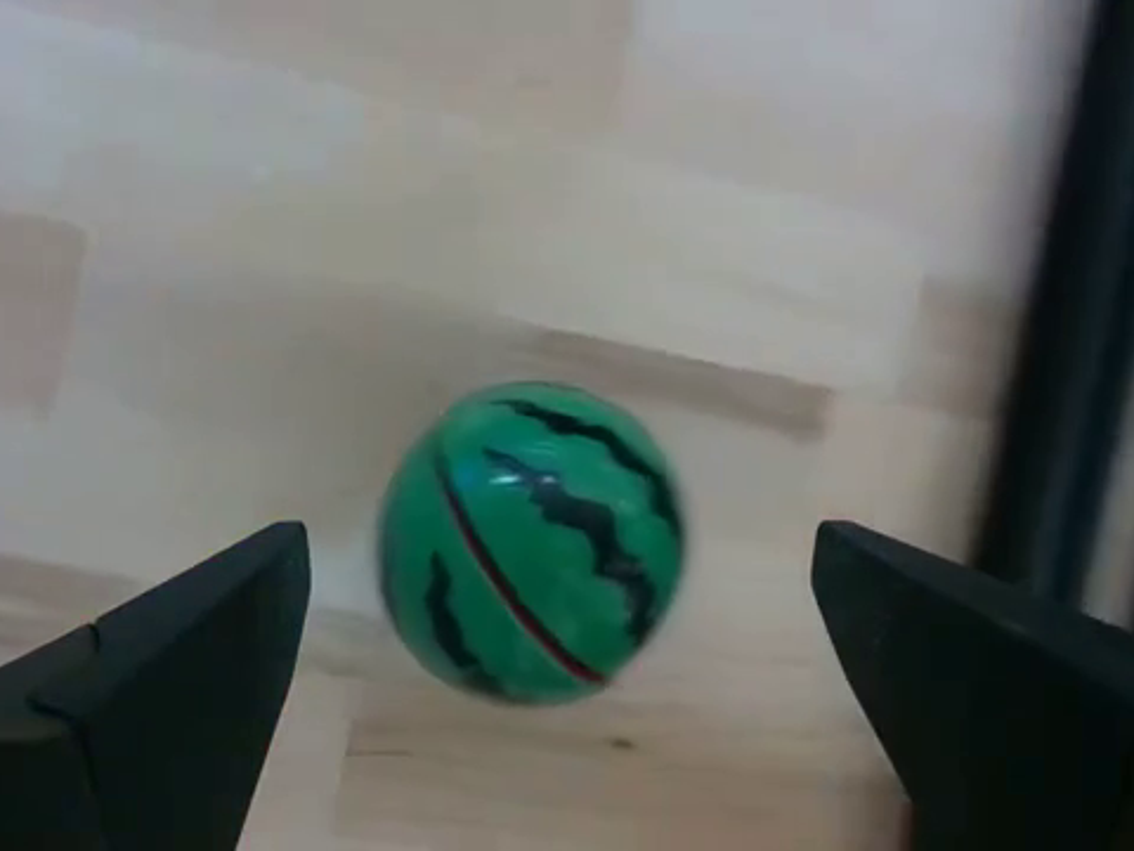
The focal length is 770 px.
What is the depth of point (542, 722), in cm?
18.9
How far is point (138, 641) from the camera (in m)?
0.069
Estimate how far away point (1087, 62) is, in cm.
19.4
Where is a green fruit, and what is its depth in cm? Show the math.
Position in the image: (532, 516)
Endpoints: (532, 384), (532, 700)
Apparent size = 700 - 384 = 316 px
True size ≈ 5.7 cm
Distance = focal length · true size / apparent size = 770 · 5.7 / 316 = 13.9 cm
